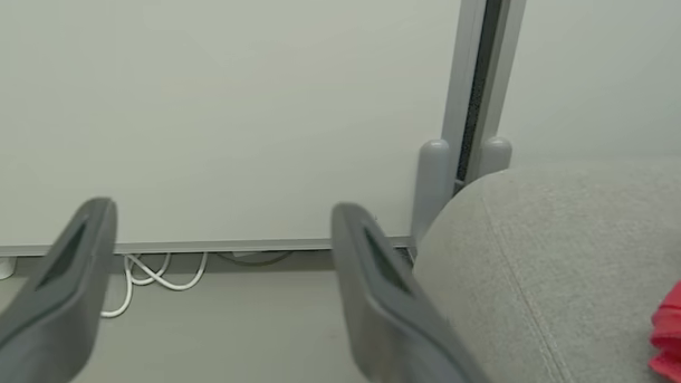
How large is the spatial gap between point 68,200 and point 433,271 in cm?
54.2

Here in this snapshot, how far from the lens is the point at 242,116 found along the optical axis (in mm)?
719

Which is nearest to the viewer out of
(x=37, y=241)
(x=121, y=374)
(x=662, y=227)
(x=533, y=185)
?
(x=662, y=227)

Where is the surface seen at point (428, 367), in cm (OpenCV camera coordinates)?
(1.1, 2.4, 7.6)

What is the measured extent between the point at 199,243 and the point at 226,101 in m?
0.242

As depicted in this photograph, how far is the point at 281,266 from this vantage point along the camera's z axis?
905 millimetres

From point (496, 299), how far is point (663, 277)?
0.312ft

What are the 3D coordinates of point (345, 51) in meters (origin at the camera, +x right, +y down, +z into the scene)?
(0.004, -0.174, 0.693)

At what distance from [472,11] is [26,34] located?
0.548 metres

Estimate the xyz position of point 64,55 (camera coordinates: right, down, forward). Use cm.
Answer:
(-34.8, -17.4, 63.9)

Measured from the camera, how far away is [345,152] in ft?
2.521

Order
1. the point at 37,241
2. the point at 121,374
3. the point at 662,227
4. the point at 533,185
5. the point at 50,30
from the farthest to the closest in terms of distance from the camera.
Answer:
the point at 37,241 > the point at 121,374 > the point at 50,30 > the point at 533,185 > the point at 662,227

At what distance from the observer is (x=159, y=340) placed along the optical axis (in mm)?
750

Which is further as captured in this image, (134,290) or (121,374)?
(134,290)

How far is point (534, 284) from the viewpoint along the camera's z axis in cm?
38.5

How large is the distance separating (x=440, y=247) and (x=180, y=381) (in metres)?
0.406

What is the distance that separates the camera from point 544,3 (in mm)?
697

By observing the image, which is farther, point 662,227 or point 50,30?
point 50,30

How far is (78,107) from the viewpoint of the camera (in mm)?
678

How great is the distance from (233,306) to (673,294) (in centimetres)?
62.1

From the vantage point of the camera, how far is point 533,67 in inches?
29.19

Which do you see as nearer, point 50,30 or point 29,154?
point 50,30

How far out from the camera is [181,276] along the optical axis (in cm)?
86.2
